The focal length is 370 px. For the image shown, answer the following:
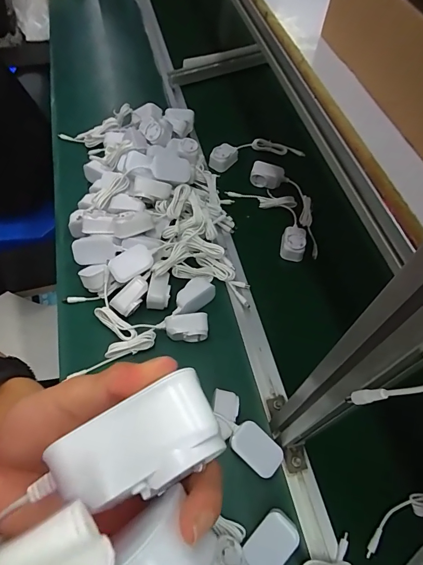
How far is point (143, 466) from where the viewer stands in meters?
0.142

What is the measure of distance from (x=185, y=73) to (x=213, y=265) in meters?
0.623

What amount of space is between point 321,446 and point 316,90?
446mm

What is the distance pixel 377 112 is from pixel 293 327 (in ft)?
1.622

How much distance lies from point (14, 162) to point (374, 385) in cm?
128.0

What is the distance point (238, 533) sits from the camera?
46.6cm

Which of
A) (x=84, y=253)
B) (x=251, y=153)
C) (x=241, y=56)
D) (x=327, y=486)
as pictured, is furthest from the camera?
(x=241, y=56)

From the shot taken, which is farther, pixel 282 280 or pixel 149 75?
pixel 149 75

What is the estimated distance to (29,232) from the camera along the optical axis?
1043mm

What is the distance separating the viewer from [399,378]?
24.0cm

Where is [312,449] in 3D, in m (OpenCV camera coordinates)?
(0.143, 0.235, 0.521)

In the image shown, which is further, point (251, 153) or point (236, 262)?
point (251, 153)

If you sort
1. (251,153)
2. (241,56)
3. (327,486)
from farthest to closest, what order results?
1. (241,56)
2. (251,153)
3. (327,486)

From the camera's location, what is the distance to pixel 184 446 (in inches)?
5.70

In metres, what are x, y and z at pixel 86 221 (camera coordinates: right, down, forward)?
(-0.220, -0.107, 0.647)

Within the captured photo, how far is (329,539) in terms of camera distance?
0.479m

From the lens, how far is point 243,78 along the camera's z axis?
103.1 cm

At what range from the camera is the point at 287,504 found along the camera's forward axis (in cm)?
50.2

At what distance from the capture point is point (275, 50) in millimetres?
393

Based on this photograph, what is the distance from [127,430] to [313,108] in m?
0.324

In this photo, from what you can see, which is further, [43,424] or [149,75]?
[149,75]

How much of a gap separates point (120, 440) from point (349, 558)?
1.565 feet

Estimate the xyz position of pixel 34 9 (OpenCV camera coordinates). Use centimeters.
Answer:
(-57.2, -88.0, 118.7)
